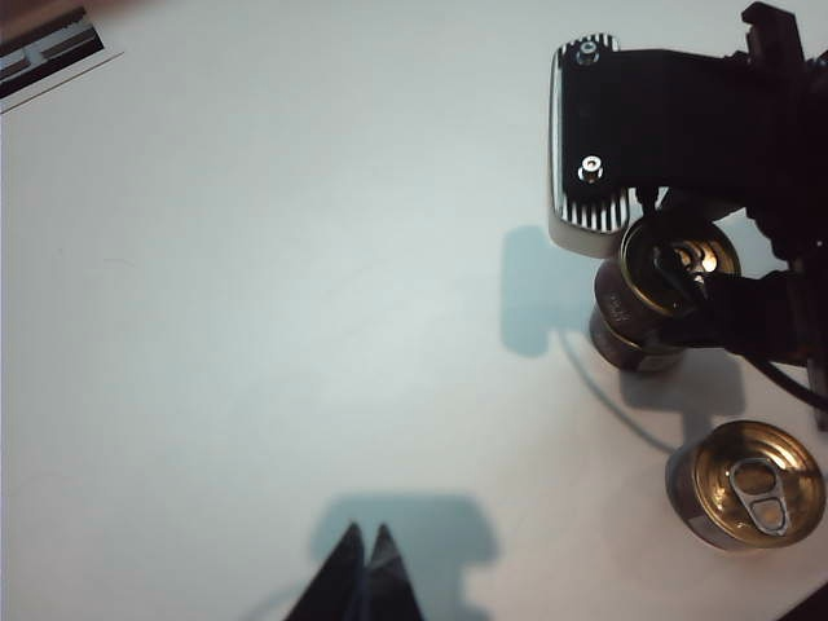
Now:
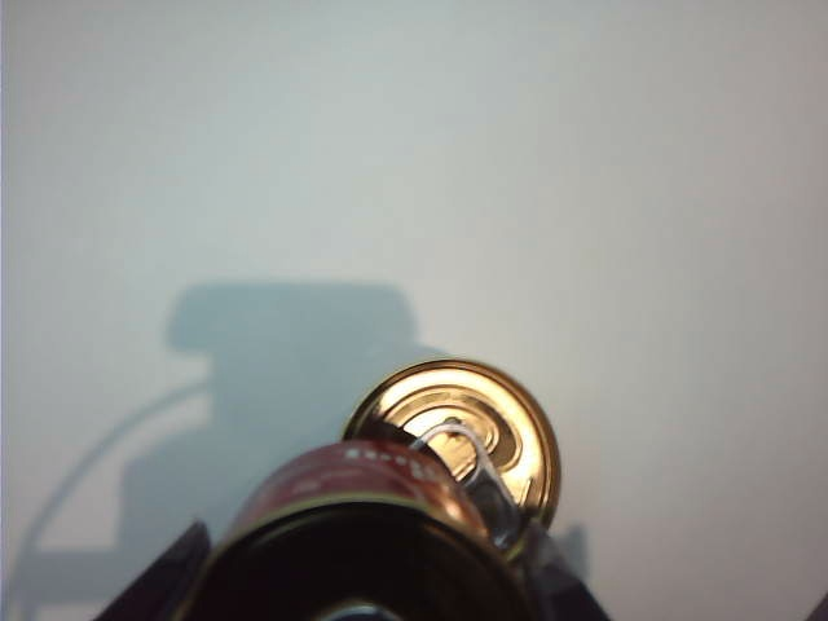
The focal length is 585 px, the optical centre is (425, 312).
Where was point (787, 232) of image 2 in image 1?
out of view
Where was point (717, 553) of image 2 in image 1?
out of view
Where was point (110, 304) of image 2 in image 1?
[484, 222]
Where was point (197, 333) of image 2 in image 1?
[530, 241]
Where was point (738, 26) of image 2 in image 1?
out of view
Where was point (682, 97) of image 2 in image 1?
out of view
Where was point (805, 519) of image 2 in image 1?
out of view
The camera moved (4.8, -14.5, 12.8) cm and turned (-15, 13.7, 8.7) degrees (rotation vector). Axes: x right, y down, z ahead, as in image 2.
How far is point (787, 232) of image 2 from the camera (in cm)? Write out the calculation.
Same point in image 1: out of view, so can't triangulate
Depth by eye ≈ 23.4 cm
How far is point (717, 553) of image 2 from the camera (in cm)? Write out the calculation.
Same point in image 1: out of view, so can't triangulate
Depth by eye ≈ 21.0 cm
